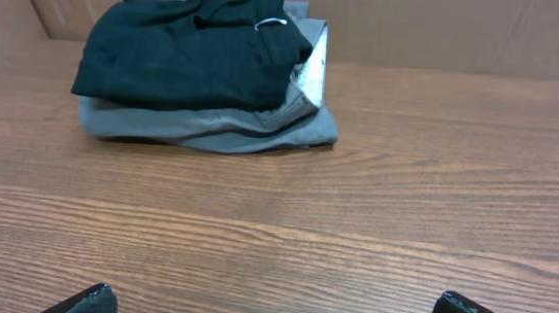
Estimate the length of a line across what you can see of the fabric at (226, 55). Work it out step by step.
True size ~ 21.7 cm
Edge pixels: (84, 55), (308, 55)
Apparent size = 308 - 84 = 224 px
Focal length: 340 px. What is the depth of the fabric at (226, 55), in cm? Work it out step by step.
Distance from the camera = focal length * true size / apparent size = 340 * 21.7 / 224 = 32.9 cm
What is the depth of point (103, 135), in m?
0.346
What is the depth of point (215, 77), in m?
0.310
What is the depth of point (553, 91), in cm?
47.9
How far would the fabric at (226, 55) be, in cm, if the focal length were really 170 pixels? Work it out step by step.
Distance from the camera = focal length * true size / apparent size = 170 * 21.7 / 224 = 16.5 cm
